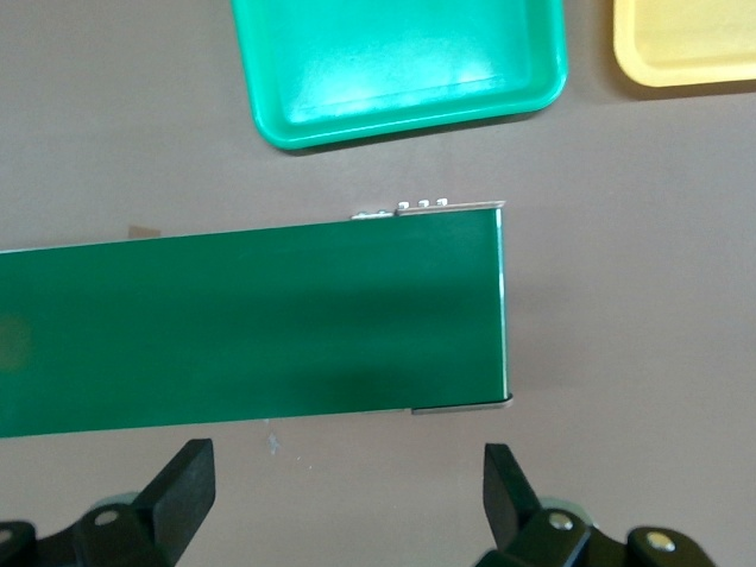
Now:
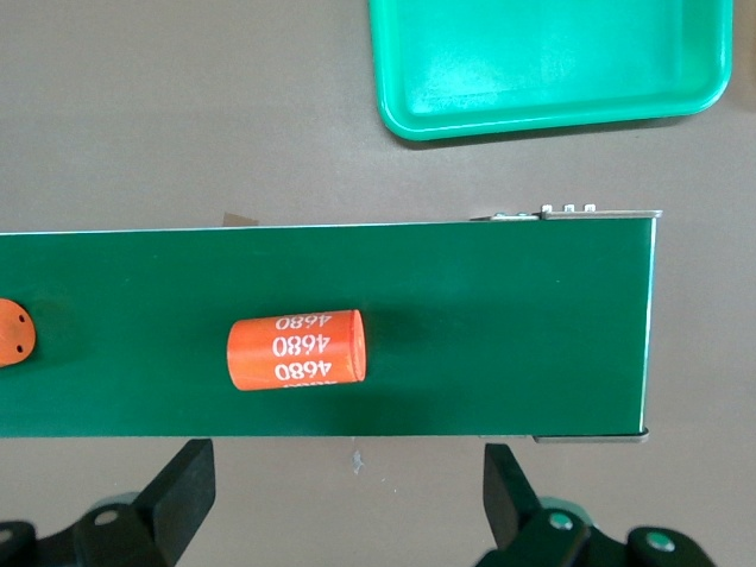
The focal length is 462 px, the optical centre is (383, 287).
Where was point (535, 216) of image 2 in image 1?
[391, 213]
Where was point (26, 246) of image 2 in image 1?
out of view
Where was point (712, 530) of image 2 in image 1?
[596, 480]
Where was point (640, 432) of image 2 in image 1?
[504, 398]
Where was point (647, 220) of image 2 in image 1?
[491, 210]
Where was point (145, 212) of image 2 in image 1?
[55, 229]
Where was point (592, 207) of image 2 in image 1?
[444, 201]
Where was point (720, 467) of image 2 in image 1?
[599, 424]
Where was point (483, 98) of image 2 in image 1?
[353, 104]
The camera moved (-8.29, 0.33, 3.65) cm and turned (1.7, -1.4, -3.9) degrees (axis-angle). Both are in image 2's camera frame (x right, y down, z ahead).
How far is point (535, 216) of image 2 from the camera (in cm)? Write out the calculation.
Same point in image 1: (391, 213)
Lens distortion: small
Corrected for the turn = (391, 213) rotated by (-1.7, 1.4, 3.9) degrees = (407, 228)
Disparity in x = 407 - 535 = -128 px
Pixels from centre = 407 - 383 = 24 px
Depth = (focal length * move right - pixels from centre * move ahead) / disparity = (462 * (-8.29) - 24 * 3.65) / (-128) = (-3829.98 - 87.6) / (-128) = -3917.58 / (-128) = 30.6 cm
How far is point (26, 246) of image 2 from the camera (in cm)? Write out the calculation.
Same point in image 1: out of view, so can't triangulate
Depth ≈ 31.5 cm
